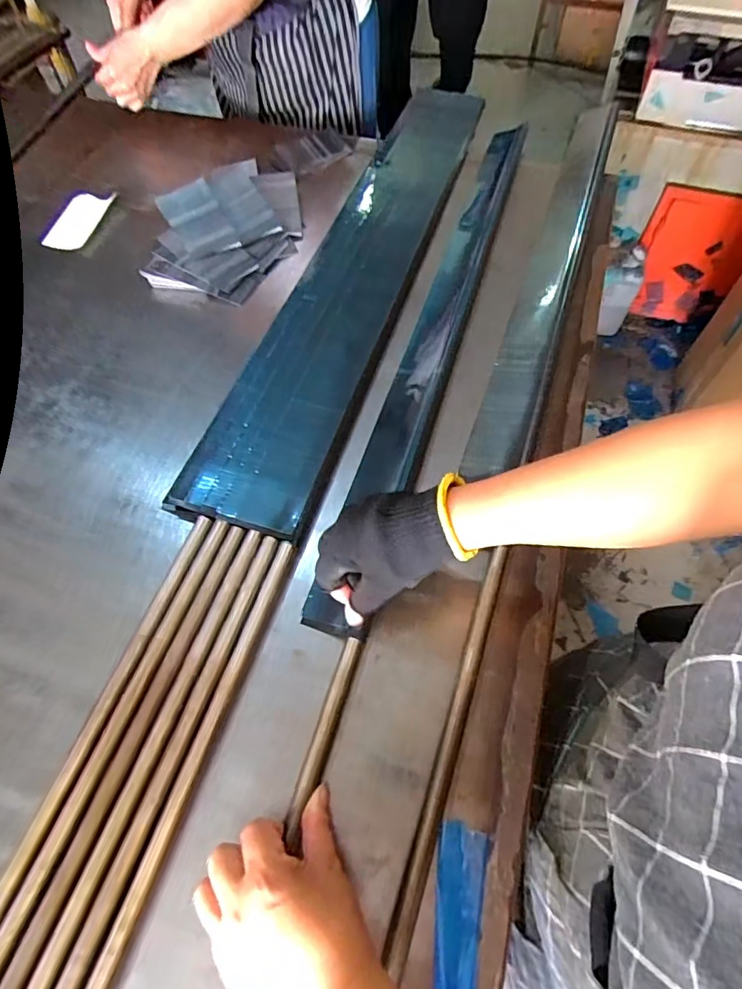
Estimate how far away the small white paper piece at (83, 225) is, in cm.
77.0
